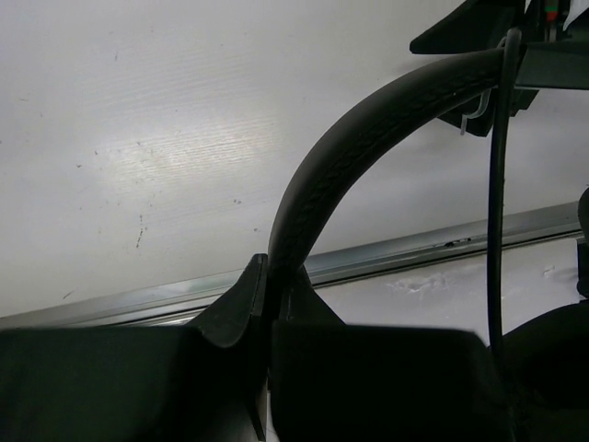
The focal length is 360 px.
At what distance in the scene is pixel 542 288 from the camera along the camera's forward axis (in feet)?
1.546

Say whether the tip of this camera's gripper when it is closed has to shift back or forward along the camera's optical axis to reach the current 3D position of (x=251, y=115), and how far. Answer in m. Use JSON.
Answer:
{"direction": "forward", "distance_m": 0.274}

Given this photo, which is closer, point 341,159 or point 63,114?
point 341,159

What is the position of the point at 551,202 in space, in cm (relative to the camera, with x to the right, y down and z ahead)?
(33.1, -2.9, 46.1)

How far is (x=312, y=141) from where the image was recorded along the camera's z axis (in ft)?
1.416

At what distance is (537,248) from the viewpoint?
463 millimetres

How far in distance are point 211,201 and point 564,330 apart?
362 millimetres

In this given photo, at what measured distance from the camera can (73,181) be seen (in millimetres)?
423

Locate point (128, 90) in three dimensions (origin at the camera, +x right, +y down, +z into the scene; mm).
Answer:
(-190, -153, 411)

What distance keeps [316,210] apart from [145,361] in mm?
74

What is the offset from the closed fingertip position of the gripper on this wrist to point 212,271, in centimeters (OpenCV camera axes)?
(-9.7, 4.2, 30.1)

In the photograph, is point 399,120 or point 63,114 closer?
point 399,120

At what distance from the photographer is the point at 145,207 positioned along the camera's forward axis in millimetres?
433

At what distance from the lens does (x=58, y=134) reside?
0.414 metres

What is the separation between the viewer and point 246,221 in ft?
1.453

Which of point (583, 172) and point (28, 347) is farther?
point (583, 172)

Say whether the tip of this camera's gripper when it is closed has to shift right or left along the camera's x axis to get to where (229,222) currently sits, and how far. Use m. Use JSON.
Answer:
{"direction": "left", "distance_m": 0.073}

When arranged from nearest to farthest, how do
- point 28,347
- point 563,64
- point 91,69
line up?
point 28,347
point 563,64
point 91,69

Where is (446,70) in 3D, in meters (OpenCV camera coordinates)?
(0.039, -0.040, 0.092)

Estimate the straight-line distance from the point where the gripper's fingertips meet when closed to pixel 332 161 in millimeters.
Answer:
64

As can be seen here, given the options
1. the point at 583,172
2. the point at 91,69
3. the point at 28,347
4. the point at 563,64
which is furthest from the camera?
the point at 583,172

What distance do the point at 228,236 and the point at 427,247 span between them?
0.826ft

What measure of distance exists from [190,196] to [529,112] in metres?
0.427

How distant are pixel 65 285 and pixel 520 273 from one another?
0.577 m

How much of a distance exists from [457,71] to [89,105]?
434mm

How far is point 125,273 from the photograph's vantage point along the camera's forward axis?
17.48 inches

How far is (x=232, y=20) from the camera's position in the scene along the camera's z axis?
0.406m
